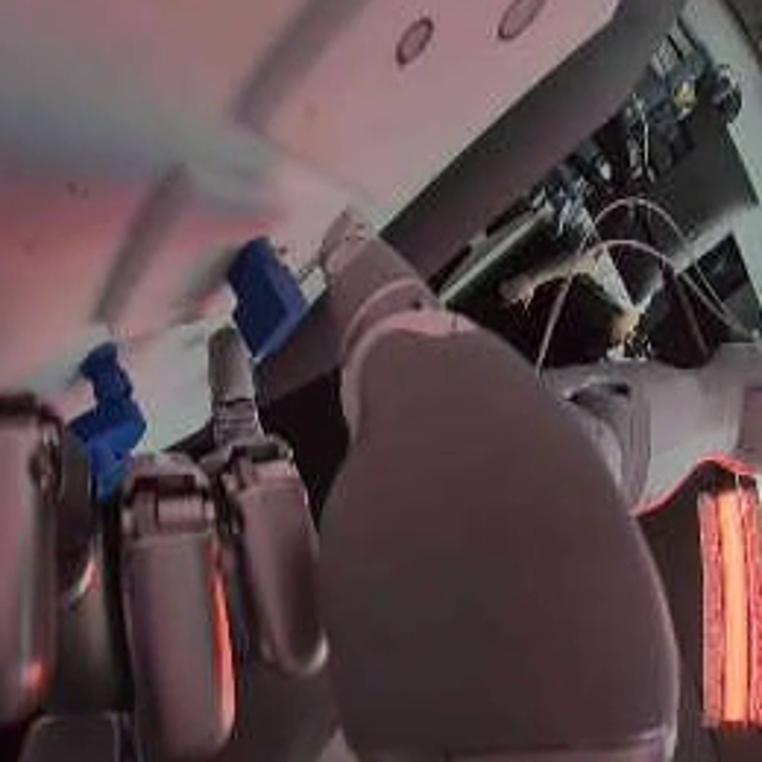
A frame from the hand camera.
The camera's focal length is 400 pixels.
Could a parallel gripper set to 0.01 m close around the blue block @ (271, 306)? (yes/no)

No.

Tell me how far into the scene the blue block @ (271, 306) sits, measured from the camera. Measure in metres.

0.121

